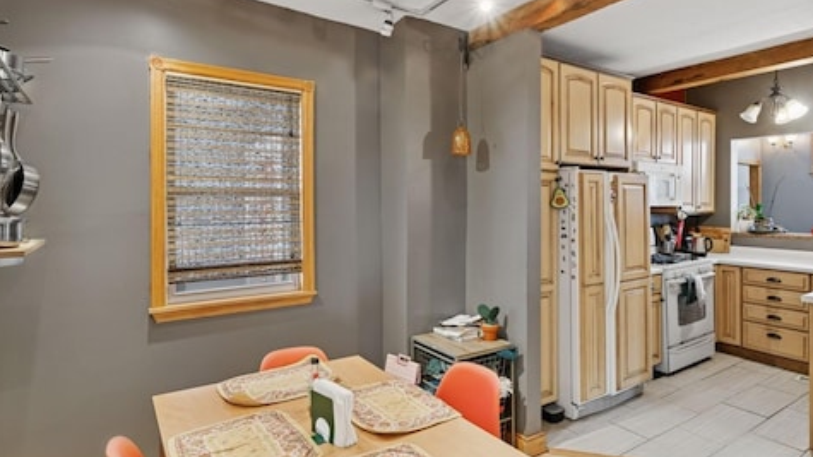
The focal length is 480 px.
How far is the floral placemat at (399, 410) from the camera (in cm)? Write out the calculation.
Opposite edges: (353, 414), (459, 414)
Physical span ≈ 38.5 cm
Span in the image = 459 - 353 = 106 px
Distance from the camera = focal length × physical span / span in the image = 480 × 38.5 / 106 = 174.3 cm
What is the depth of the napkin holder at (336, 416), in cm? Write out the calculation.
Opposite edges: (330, 379), (334, 446)
Physical span ≈ 20.9 cm
Span in the image = √((334 - 330)² + (446 - 379)²) = 67 px
Distance from the camera = focal length × physical span / span in the image = 480 × 20.9 / 67 = 149.7 cm
